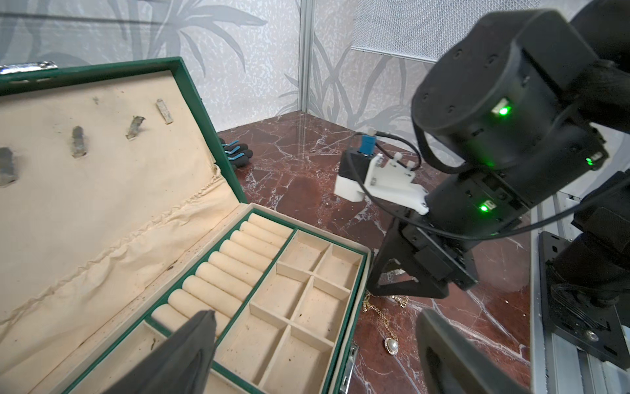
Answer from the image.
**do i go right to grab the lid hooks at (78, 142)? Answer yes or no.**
No

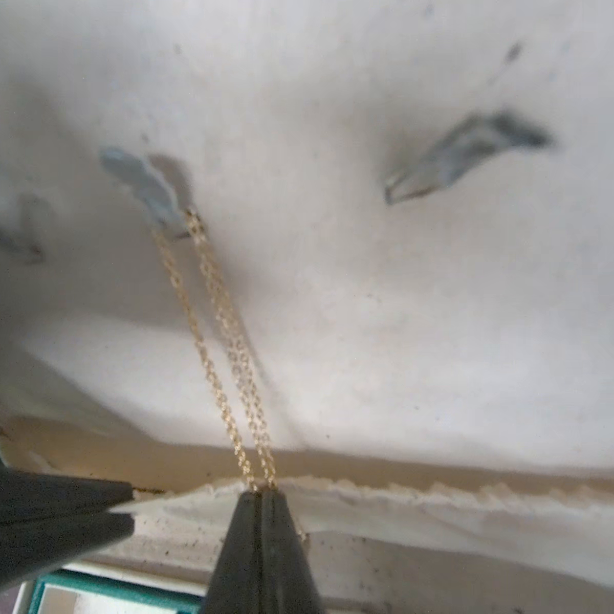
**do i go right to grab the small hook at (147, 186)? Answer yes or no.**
No

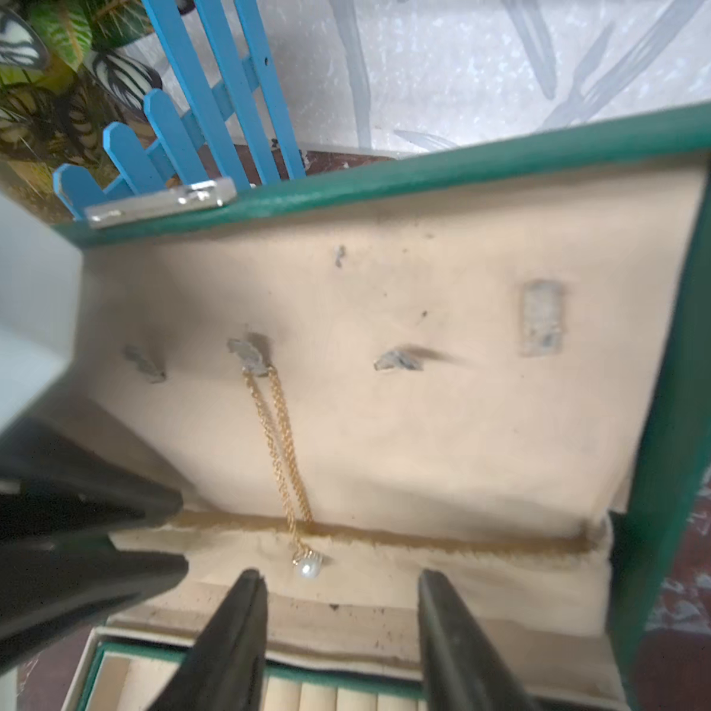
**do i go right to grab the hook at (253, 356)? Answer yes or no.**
No

